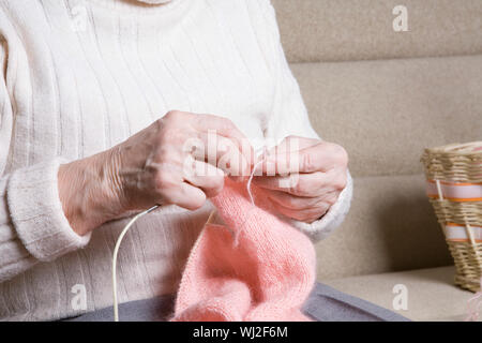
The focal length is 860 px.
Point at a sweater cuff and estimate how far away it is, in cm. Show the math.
Location: (41, 211)
Edges: (26, 167), (56, 257)
Span in pixels = √((56 − 26)² + (257 − 167)²) = 95 px
Actual span ≈ 8.8 cm
Distance = focal length × actual span ÷ span in pixels = 860 × 8.8 ÷ 95 = 79.7 cm
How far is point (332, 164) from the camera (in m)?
0.88
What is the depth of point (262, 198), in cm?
87.7
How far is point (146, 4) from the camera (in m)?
0.96
